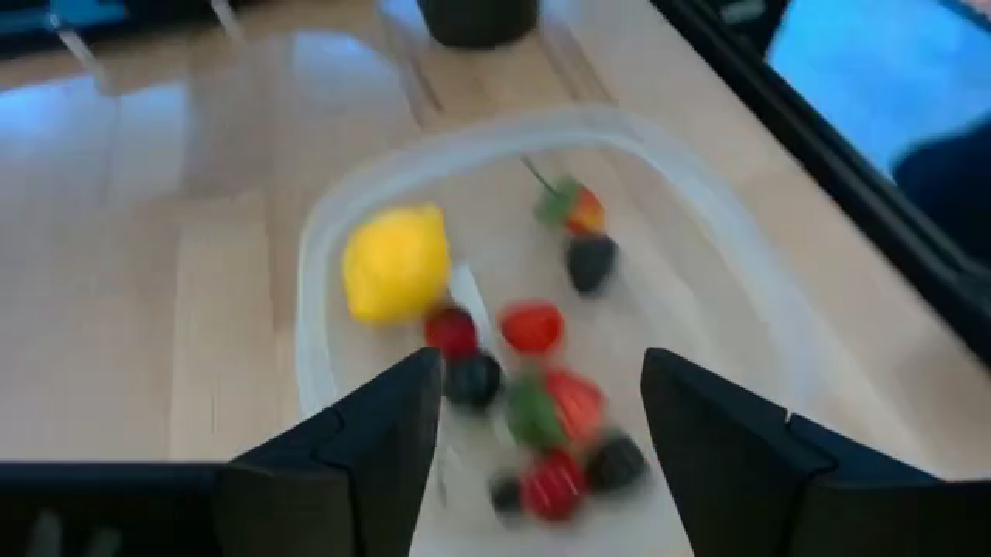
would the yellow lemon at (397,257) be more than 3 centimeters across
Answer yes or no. Yes.
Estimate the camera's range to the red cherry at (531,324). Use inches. 7.8 inches.
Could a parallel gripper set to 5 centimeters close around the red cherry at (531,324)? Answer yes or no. Yes.
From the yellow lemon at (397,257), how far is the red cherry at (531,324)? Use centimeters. 5.9 centimeters.
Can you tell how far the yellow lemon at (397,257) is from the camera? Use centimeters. 19.7 centimeters.
